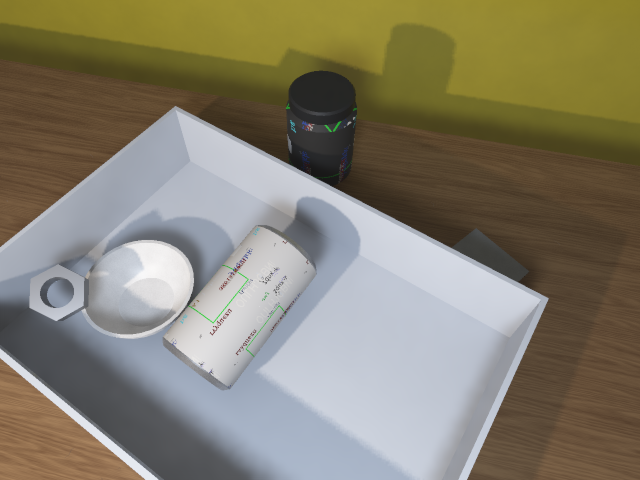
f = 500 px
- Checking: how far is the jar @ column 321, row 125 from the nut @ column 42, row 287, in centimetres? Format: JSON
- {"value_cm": 27.1}
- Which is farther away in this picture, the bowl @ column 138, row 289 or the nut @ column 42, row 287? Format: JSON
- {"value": "bowl"}
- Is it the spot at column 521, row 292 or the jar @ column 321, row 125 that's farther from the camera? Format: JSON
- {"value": "jar @ column 321, row 125"}
